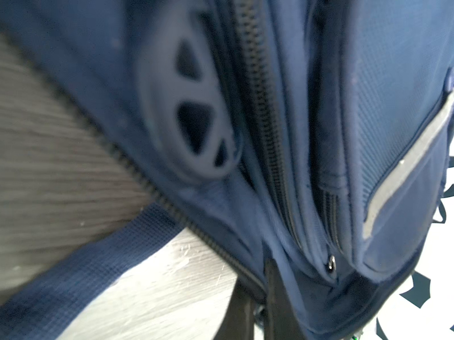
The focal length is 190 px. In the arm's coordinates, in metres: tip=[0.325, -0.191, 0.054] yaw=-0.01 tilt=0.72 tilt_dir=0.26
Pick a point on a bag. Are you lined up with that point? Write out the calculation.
Bag: pixel (288, 148)
Going straight down, the gripper lands at: (213, 233)
Error right in the picture ~ 0.005 m
Error up in the picture ~ 0.061 m
Picture right, in the arm's axes = (cos(yaw), sin(yaw)) = (cos(-0.01), sin(-0.01)) = (1.000, -0.010)
Picture up, in the arm's axes = (-sin(yaw), cos(yaw)) = (0.010, 1.000)
Move = error right * picture right + error up * picture up = 0.005 * (1.000, -0.010) + 0.061 * (0.010, 1.000) = (0.006, 0.061) m
New position = tip + move = (0.325, -0.191) + (0.006, 0.061) = (0.331, -0.130) m
Distance to move = sqrt(0.006**2 + 0.061**2) = 0.061 m
Lined up (within 0.02 m)? 0.061 >= 0.02, so no
